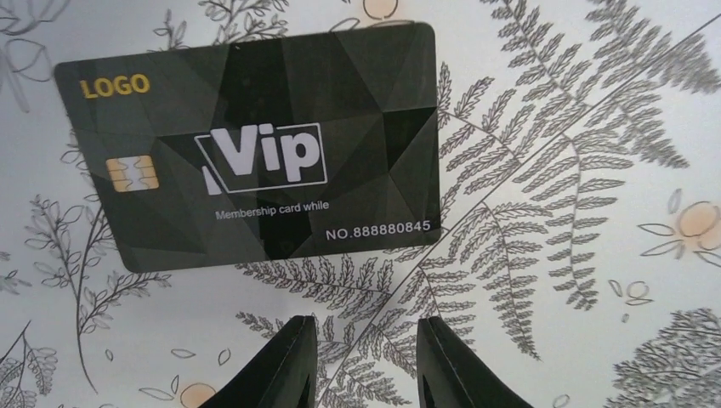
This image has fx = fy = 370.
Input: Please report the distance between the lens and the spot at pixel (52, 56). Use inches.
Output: The camera is 3.2 inches from the spot at pixel (52, 56).
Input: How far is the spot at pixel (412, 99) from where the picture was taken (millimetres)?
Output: That's 85 millimetres.
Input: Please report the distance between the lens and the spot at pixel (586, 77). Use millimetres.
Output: About 84 millimetres from the camera.
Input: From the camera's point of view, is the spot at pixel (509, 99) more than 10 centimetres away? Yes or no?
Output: no
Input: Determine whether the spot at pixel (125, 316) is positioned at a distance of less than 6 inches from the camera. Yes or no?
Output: yes
